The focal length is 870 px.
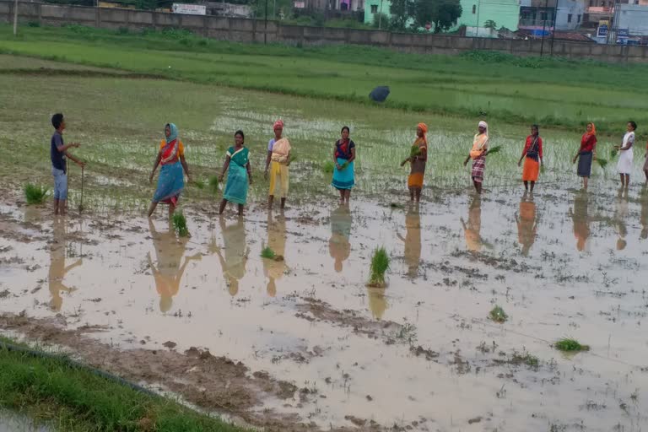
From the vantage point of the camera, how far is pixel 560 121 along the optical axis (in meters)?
23.4

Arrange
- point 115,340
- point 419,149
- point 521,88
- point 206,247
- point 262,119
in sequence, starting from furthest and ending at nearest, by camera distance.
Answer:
point 521,88 → point 262,119 → point 419,149 → point 206,247 → point 115,340

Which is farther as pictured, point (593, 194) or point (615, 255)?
point (593, 194)

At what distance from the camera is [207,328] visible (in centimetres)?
719

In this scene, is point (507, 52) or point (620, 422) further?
point (507, 52)

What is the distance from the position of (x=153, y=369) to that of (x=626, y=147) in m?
11.3

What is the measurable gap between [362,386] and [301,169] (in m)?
9.08

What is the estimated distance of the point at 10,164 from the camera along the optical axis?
1329 centimetres

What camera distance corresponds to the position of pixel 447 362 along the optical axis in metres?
6.81

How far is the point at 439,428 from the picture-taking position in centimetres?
571

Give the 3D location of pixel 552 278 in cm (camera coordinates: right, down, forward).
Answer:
(246, 68, 932)

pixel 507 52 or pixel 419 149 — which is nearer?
pixel 419 149

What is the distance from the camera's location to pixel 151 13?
50500mm

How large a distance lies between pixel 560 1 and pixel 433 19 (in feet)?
60.0

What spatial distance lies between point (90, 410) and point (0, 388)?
2.22ft

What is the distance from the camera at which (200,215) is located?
37.2 ft

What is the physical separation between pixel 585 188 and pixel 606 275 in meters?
5.86

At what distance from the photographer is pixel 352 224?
1141 centimetres

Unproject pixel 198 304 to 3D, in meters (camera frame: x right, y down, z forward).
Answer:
(-1.14, 0.80, 7.84)

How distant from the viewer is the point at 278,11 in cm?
6775

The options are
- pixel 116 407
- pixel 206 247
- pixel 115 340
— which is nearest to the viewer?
pixel 116 407

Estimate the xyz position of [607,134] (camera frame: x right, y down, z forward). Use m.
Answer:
(7.29, -2.10, 22.28)

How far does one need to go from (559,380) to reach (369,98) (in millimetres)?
20238
